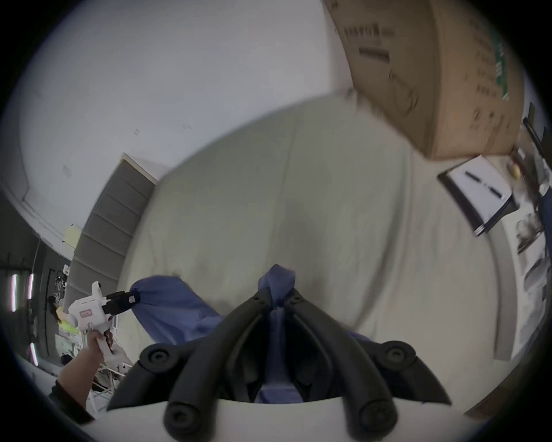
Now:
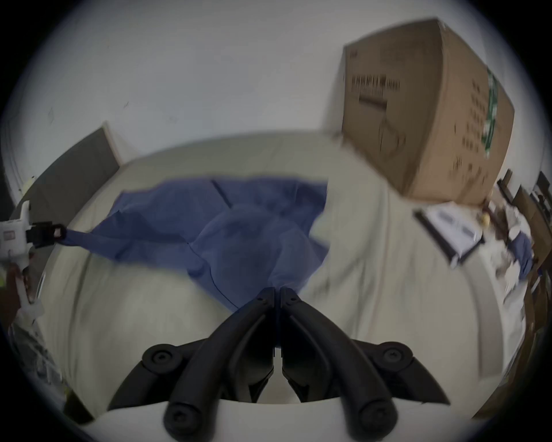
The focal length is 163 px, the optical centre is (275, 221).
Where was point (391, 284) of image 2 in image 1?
[410, 260]
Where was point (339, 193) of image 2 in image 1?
[361, 169]
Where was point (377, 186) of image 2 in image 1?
[399, 151]
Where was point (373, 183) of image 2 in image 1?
[395, 147]
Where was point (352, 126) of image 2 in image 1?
[362, 81]
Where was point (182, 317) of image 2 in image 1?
hidden
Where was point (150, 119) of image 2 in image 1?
[165, 135]
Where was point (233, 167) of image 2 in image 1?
[259, 161]
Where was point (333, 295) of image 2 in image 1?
[358, 274]
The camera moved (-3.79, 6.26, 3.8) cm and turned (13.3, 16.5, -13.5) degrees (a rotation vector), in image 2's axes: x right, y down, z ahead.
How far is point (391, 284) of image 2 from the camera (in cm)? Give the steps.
Match in image 1: (410, 260)
Lens distortion: too large to triangulate
Estimated depth: about 18.6 cm
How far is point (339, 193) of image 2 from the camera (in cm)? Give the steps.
Match in image 1: (361, 169)
Lens distortion: too large to triangulate
Estimated depth: about 33.9 cm
